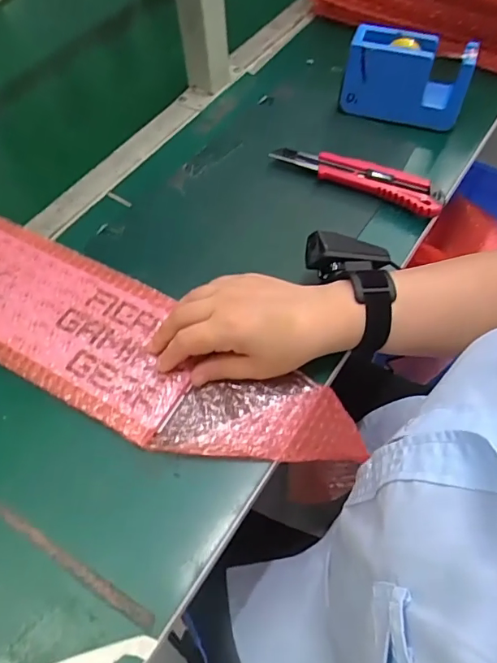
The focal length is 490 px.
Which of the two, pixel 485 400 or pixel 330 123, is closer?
pixel 485 400

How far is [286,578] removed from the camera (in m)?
0.507

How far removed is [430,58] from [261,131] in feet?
0.617

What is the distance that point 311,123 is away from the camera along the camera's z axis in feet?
1.872

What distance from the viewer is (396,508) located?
10.28 inches

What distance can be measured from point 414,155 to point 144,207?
0.995 feet

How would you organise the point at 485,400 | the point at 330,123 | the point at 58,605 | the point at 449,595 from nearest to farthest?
the point at 449,595 → the point at 485,400 → the point at 58,605 → the point at 330,123

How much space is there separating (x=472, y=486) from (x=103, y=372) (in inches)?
11.10

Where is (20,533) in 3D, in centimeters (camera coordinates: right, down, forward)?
(-16.0, 14.2, 34.6)

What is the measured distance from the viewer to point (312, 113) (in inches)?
22.75

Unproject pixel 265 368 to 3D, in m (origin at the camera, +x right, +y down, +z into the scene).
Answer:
(0.013, 0.028, 0.374)

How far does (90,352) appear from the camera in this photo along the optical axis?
1.346 feet

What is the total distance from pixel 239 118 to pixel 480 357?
16.10 inches

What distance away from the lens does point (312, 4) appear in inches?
26.59

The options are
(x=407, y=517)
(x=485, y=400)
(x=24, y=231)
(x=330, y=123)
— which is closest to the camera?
(x=407, y=517)

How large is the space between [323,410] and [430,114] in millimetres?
366

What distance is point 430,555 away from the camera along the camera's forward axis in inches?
8.75

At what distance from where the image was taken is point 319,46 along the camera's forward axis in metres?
0.644

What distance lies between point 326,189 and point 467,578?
393 millimetres

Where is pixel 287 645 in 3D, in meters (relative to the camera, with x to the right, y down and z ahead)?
(0.036, 0.290, 0.454)

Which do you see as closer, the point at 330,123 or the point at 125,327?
the point at 125,327

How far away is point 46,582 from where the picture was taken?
0.330 metres

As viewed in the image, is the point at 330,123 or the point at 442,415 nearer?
the point at 442,415
